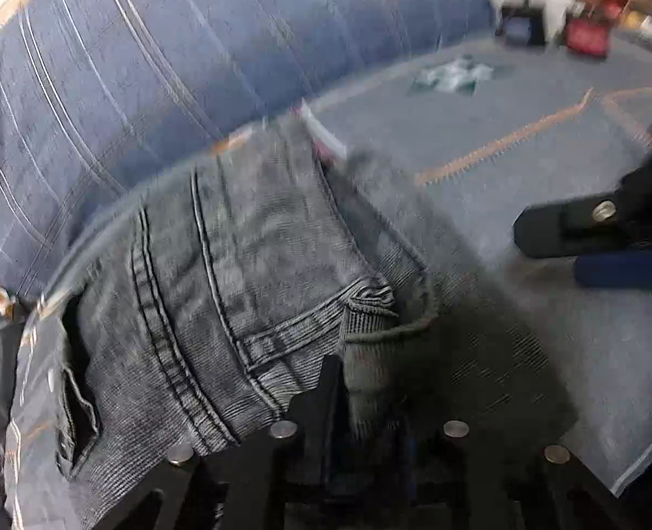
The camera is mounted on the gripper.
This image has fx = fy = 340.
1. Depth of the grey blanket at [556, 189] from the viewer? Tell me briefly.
Seen from the camera, the grey blanket at [556, 189] lies at a depth of 6 in.
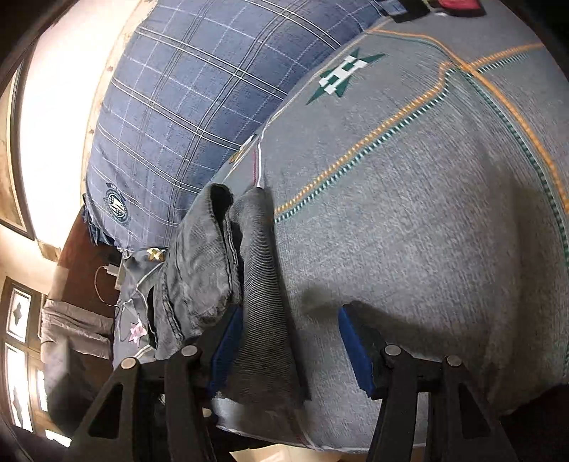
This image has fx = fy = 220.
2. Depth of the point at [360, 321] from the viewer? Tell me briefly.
Seen from the camera, the point at [360, 321] lies at a depth of 4 in.
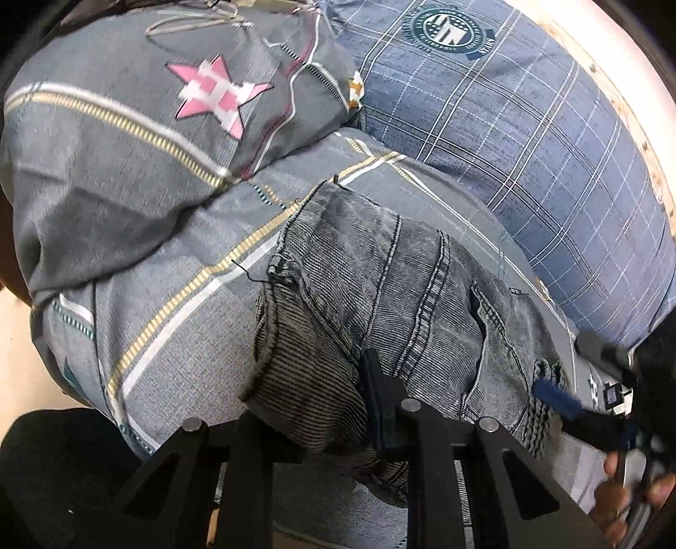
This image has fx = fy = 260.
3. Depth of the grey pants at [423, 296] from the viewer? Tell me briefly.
Seen from the camera, the grey pants at [423, 296] lies at a depth of 7 in.
